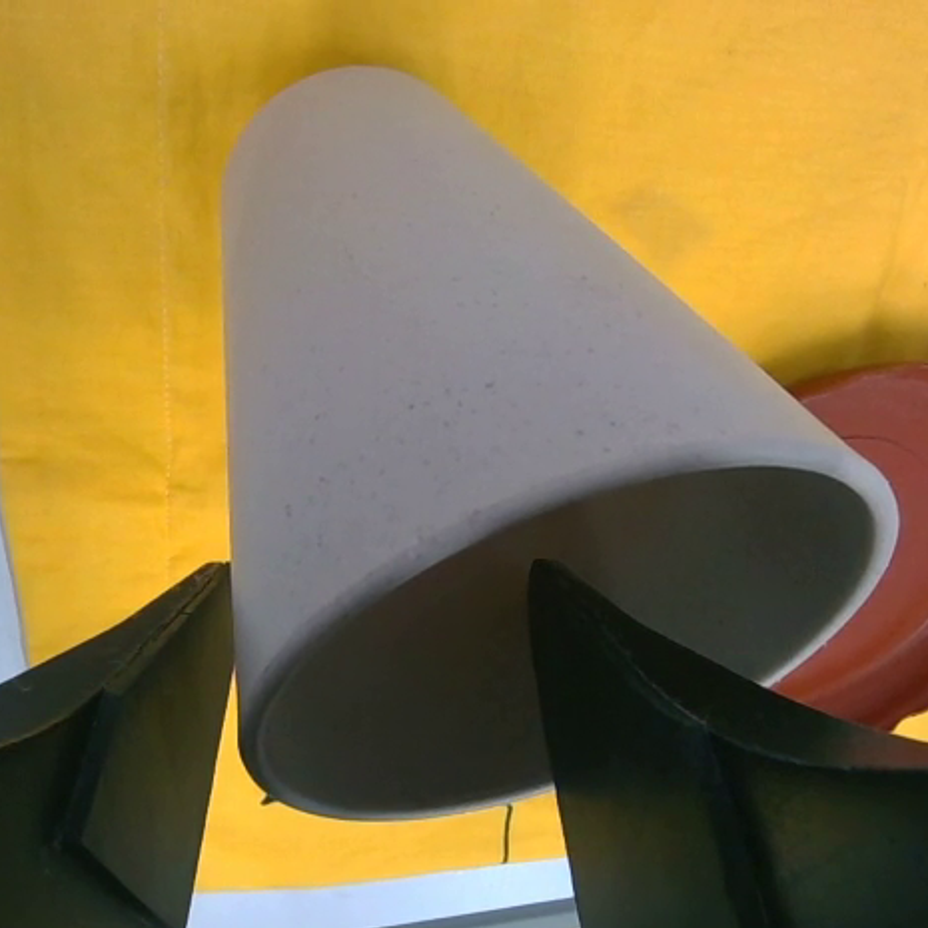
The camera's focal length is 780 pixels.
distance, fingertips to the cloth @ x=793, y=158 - 16.1 centimeters
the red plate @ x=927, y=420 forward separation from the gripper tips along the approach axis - 10.0 centimeters
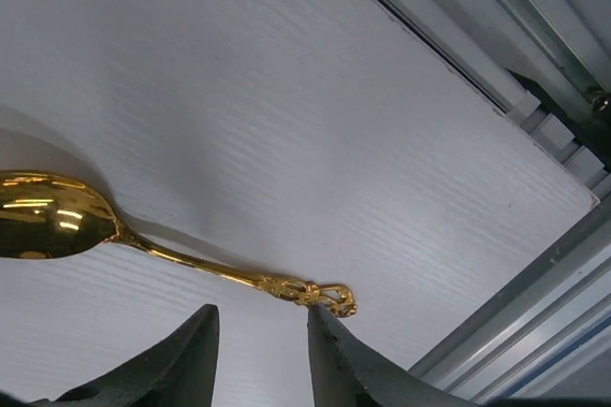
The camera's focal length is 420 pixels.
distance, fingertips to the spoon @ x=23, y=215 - 8.3 centimeters
